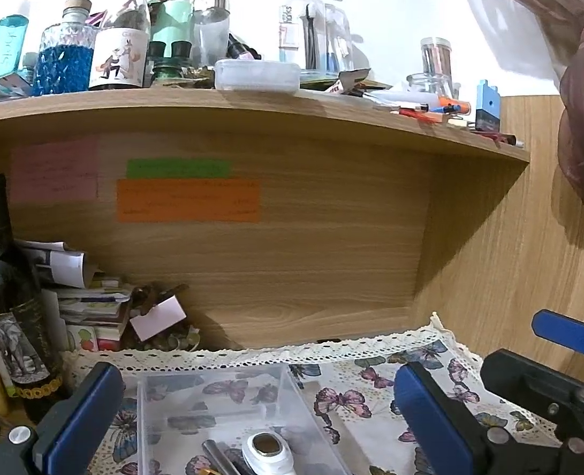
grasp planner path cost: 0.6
### Depth-wise, which is further back, the butterfly cloth @ x=372, y=467 or the shelf @ x=206, y=108?
The butterfly cloth

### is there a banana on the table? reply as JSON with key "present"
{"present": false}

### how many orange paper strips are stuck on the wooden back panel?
There is one orange strip on the panel.

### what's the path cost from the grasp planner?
path cost is 0.6

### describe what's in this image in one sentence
A gripper reaches toward a clear plastic bin on a table with a butterfly-print cloth, with a cluttered wooden shelf of bottles and tools above and papers and a dark bottle to the left.

### Can you tell how far the wine bottle @ x=10, y=301 is from the camera?
22.7 centimeters

